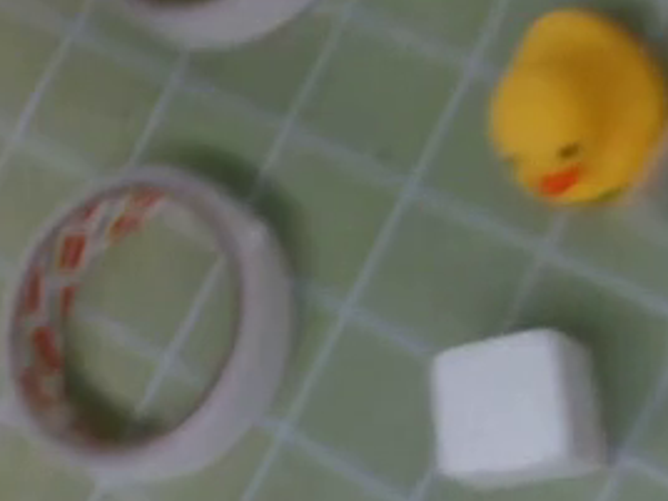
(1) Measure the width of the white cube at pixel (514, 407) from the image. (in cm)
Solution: 4.2
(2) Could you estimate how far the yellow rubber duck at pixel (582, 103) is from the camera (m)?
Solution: 0.378
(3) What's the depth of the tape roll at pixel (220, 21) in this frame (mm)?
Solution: 458
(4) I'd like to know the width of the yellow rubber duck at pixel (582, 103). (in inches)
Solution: 1.7
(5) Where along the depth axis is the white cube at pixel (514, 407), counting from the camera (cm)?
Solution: 37.2
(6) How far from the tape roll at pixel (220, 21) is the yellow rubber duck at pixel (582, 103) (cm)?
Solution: 14.0
